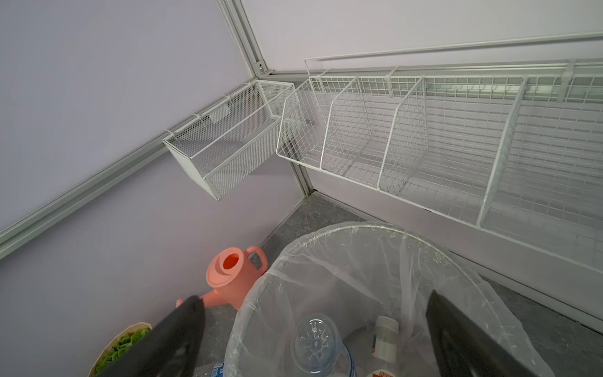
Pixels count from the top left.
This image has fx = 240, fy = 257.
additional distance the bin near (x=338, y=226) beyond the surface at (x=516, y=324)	12.9 centimetres
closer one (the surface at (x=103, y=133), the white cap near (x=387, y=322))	the white cap near (x=387, y=322)
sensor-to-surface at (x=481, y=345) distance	6.6 centimetres
